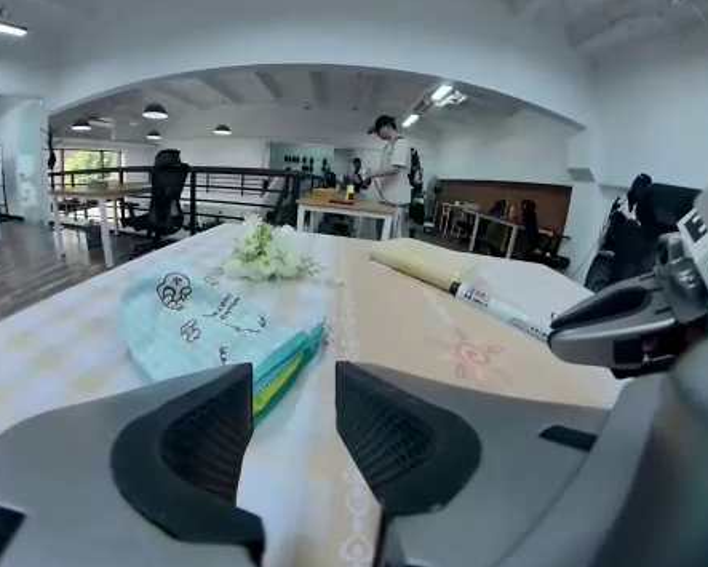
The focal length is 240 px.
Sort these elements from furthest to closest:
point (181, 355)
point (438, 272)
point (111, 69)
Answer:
1. point (111, 69)
2. point (438, 272)
3. point (181, 355)

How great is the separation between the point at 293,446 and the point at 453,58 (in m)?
3.474

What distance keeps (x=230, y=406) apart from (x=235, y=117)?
5738 mm

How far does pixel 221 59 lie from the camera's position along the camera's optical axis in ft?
5.891

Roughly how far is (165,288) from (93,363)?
0.374 ft

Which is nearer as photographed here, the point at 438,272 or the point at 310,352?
the point at 310,352

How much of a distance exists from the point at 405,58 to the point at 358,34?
0.586 metres

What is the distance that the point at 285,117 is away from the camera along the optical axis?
4.183 m

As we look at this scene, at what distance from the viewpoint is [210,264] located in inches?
16.60

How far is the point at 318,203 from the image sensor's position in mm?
1883

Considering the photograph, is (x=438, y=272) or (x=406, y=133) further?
(x=406, y=133)

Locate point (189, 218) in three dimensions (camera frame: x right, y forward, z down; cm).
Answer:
(-207.1, 251.7, -80.6)

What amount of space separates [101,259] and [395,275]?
10.566 feet

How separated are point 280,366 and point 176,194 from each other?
2.496 m

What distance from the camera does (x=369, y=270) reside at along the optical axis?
54.4 cm

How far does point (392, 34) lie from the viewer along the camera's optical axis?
190.9cm

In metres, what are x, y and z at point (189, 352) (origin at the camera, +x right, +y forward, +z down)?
(-0.136, 0.173, 0.064)

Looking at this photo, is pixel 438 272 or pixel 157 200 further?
pixel 157 200

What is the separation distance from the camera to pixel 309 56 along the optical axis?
6.387 feet

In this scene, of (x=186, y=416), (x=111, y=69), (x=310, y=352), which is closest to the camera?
(x=186, y=416)

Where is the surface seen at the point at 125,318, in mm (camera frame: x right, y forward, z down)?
(-217, 171, 43)

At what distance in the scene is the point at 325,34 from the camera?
1844mm

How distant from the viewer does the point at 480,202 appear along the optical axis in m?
4.522
